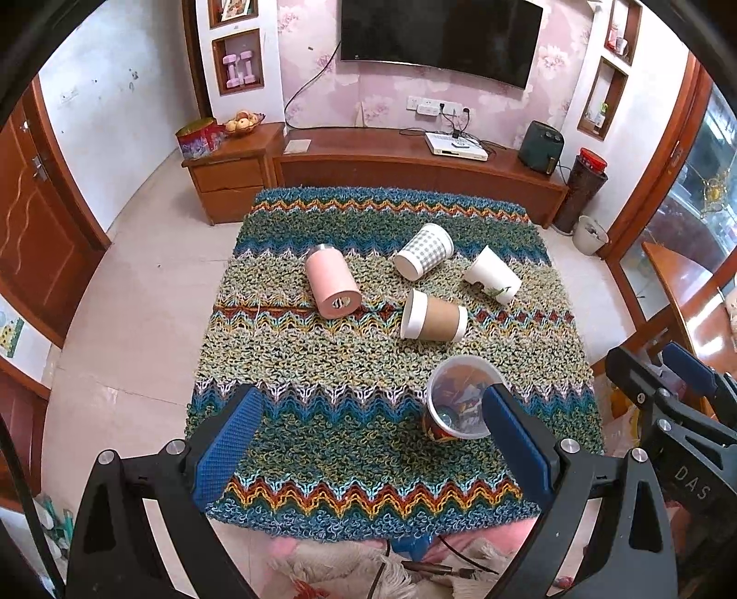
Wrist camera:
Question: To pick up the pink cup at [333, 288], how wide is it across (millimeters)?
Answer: Best guess: 62 mm.

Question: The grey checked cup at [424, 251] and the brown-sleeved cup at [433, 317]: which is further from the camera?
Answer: The farther one is the grey checked cup.

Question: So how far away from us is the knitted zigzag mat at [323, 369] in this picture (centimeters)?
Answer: Estimated at 38.7 cm.

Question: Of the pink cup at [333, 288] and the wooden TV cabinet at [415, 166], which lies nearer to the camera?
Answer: The pink cup is closest.

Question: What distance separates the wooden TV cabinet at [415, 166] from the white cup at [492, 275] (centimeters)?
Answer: Approximately 112.9 cm.

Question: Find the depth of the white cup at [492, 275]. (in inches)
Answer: It's about 16.6 in away.

